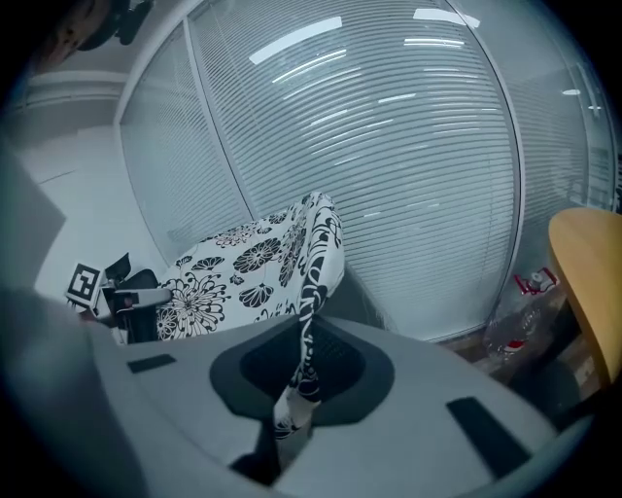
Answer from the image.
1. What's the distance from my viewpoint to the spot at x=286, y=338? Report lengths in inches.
It's roughly 3.0 in from the lens.
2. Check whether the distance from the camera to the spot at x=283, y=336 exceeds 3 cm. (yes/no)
yes
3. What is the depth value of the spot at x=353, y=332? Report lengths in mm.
About 73 mm from the camera.
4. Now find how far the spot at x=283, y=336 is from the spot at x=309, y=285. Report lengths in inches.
Roughly 1.5 in in a straight line.
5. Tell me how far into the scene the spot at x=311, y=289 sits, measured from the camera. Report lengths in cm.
I'd say 10.0 cm.
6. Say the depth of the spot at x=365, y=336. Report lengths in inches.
Roughly 2.7 in from the viewpoint.
